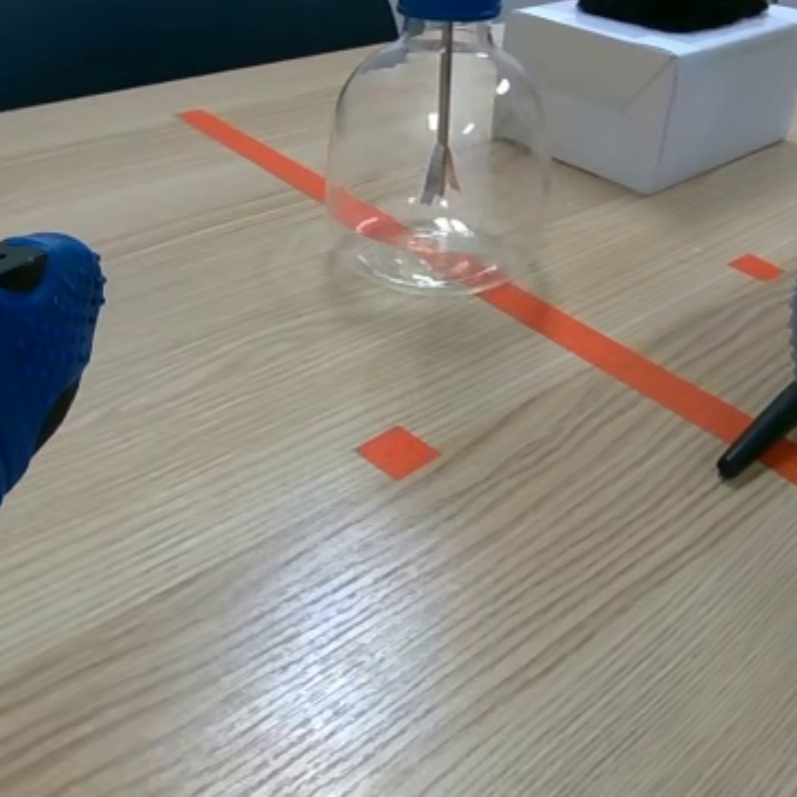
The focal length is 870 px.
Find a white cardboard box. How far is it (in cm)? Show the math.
Position in the image: (650, 106)
Opposite edges: (656, 190), (661, 34)
Size in the image = √((661 − 656)² + (190 − 34)²) = 156 px
True size ≈ 8.0 cm
Distance = focal length × true size ÷ size in the image = 870 × 8.0 ÷ 156 = 44.6 cm
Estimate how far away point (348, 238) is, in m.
0.36
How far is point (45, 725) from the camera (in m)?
0.19
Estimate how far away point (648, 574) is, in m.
0.23
